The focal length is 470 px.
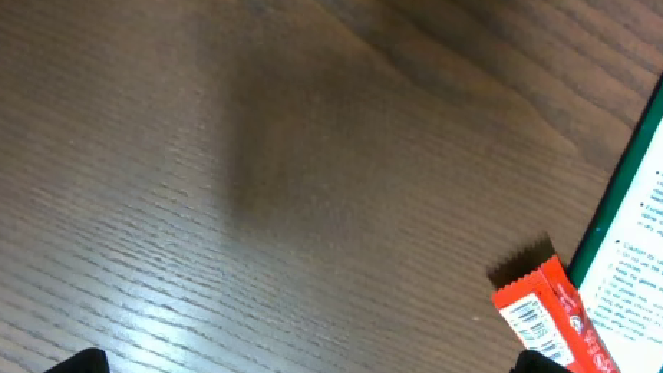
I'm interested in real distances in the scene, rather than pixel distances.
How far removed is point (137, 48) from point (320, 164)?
0.09 metres

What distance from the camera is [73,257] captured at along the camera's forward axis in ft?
0.61

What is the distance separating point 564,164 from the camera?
20.9cm

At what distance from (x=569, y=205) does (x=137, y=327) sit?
0.20 m

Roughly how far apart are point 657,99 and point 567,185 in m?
0.05

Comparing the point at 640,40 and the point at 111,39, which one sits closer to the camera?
the point at 111,39

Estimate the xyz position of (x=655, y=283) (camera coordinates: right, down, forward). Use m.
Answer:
(0.138, 0.042, 0.203)

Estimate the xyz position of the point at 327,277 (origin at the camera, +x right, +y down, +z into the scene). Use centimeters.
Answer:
(-0.2, 3.9, 19.9)

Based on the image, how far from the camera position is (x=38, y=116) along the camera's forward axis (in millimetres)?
182

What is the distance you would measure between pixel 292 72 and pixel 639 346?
0.19m

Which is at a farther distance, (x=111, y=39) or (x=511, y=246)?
(x=511, y=246)

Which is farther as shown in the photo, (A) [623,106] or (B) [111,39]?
(A) [623,106]

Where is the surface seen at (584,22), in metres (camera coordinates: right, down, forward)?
(0.108, -0.070, 0.207)

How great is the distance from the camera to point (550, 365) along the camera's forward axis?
84 millimetres

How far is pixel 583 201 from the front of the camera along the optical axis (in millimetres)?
211

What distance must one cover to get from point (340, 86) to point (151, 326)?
0.13 meters

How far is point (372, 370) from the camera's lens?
0.20 meters

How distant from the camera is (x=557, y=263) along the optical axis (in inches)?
7.85

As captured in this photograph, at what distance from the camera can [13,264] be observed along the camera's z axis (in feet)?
0.60

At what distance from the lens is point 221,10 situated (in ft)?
0.62

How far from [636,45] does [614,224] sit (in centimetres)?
7.8
